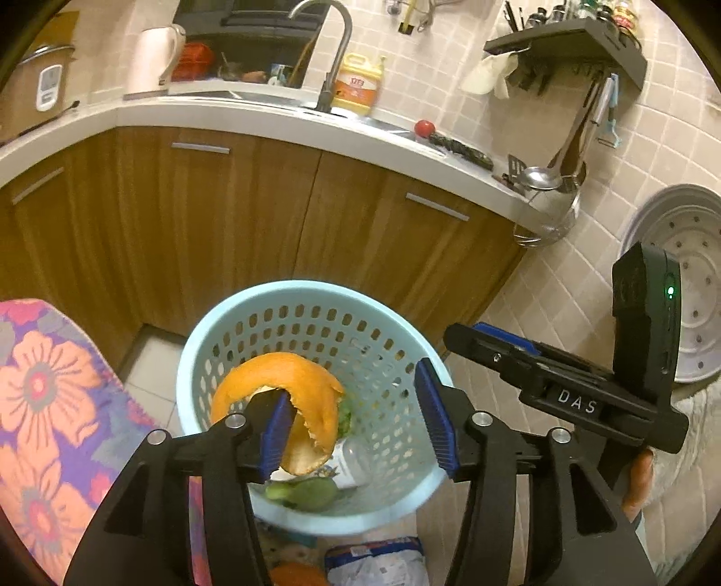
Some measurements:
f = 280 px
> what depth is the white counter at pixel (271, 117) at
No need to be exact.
40 centimeters
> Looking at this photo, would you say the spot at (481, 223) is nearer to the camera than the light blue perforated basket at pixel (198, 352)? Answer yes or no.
no
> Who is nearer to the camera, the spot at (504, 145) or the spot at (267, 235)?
the spot at (267, 235)
